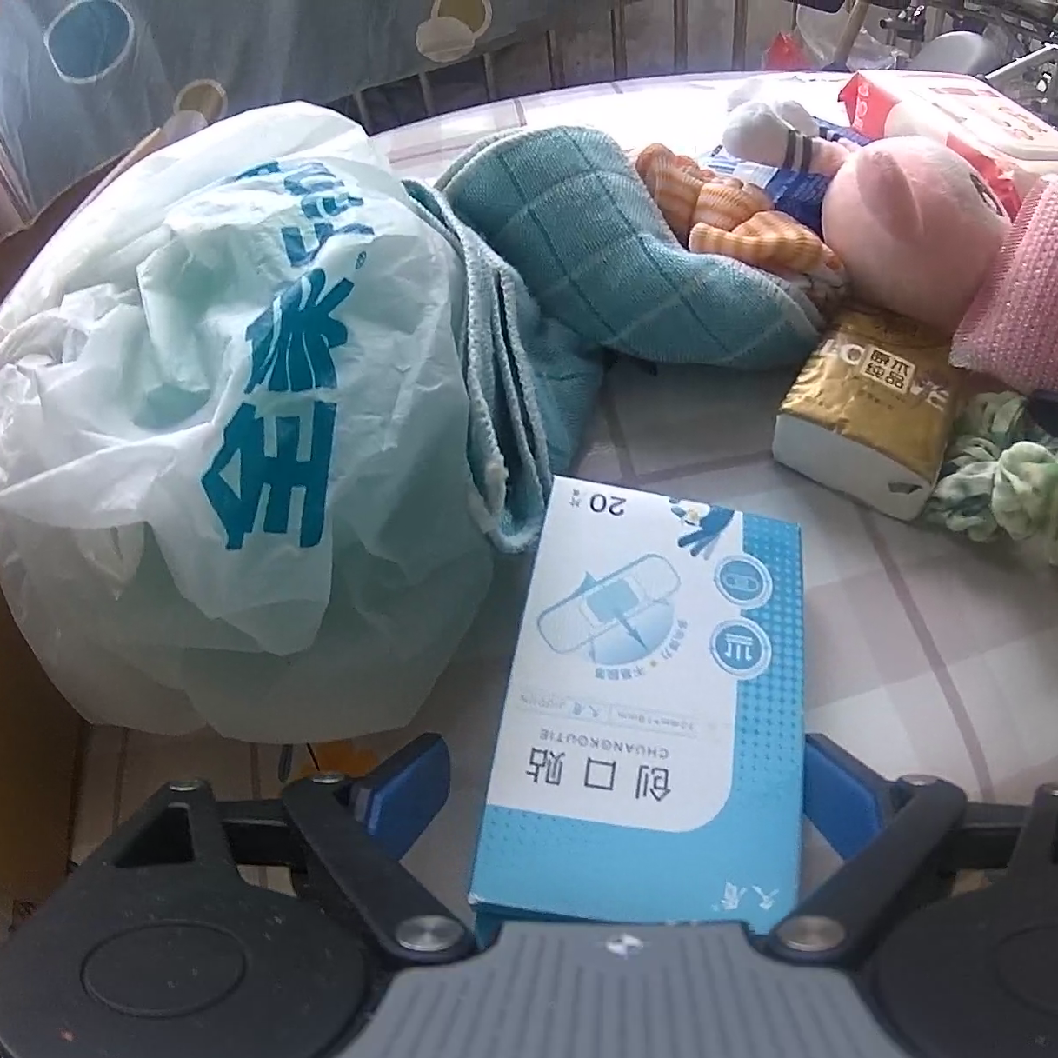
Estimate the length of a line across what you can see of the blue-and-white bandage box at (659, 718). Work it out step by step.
Actual size: about 6.6 cm
Endpoints: (505, 694), (805, 741)
Size in the image = sqrt((805 - 505)^2 + (741 - 694)^2) = 304 px
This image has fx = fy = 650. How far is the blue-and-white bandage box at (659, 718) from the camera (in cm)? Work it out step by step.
Depth = focal length * actual size / size in the image = 650 * 6.6 / 304 = 14.1 cm
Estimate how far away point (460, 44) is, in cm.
96.4
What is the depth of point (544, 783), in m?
0.127
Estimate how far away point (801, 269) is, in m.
0.203
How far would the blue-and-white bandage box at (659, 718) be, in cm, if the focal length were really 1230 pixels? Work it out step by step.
Depth = focal length * actual size / size in the image = 1230 * 6.6 / 304 = 26.7 cm
